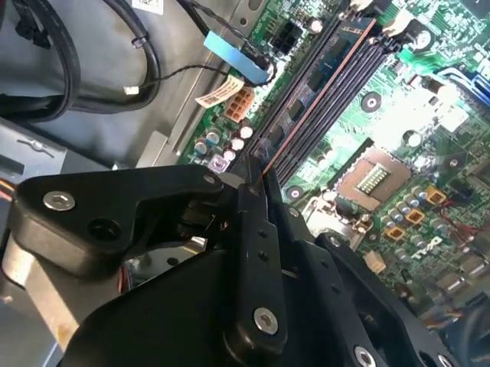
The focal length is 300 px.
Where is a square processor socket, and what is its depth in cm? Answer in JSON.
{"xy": [375, 177], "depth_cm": 20.2}
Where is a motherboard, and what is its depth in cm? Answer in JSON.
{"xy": [370, 121], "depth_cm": 18.2}
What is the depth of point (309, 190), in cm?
20.7
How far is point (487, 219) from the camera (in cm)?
22.2
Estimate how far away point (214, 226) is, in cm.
10.9
